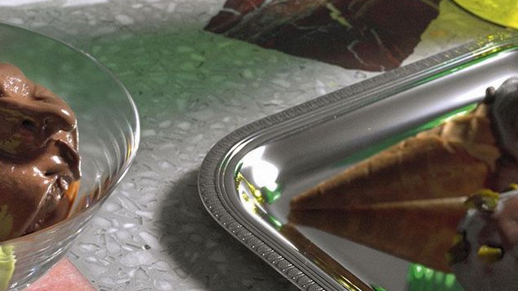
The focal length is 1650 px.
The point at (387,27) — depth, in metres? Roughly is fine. ~0.64 m
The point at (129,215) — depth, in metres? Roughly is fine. ~0.52 m
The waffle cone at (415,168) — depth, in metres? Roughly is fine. ~0.53 m
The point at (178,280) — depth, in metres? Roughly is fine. ~0.49 m
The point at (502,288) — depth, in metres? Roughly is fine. ~0.46 m
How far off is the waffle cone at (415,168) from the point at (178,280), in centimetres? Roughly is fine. ~9 cm
